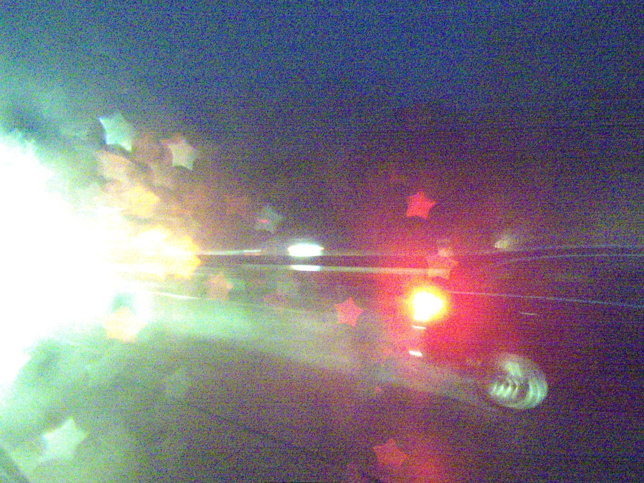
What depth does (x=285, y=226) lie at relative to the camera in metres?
38.0

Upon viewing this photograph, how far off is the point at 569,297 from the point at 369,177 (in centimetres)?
3221

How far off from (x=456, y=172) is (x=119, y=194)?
54929mm

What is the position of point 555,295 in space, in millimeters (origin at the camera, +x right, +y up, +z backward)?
(1751, -392, -3121)

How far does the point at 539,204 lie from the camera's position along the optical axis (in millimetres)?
24296

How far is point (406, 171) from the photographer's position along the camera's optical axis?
1219 inches

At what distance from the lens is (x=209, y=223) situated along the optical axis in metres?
45.4

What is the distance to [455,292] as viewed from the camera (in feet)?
12.7

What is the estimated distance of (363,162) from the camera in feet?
112

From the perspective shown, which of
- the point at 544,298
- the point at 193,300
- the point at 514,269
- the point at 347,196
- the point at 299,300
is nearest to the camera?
the point at 544,298

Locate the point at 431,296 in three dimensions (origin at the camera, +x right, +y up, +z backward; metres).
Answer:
(1.06, -0.52, -4.01)

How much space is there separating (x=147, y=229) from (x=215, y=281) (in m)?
18.1

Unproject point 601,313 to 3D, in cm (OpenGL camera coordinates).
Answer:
(206, -52, -309)

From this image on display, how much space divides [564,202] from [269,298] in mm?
23562

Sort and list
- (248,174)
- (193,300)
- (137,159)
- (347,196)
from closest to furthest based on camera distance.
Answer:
(193,300), (347,196), (248,174), (137,159)

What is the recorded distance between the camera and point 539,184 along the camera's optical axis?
2419cm

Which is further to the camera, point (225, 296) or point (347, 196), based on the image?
point (347, 196)

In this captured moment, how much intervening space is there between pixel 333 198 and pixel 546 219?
1785 cm

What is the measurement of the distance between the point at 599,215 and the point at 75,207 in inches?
3156

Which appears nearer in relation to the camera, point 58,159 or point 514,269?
point 514,269

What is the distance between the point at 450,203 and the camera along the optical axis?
30264mm

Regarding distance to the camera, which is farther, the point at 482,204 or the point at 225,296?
the point at 482,204

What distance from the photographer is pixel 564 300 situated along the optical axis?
3560mm
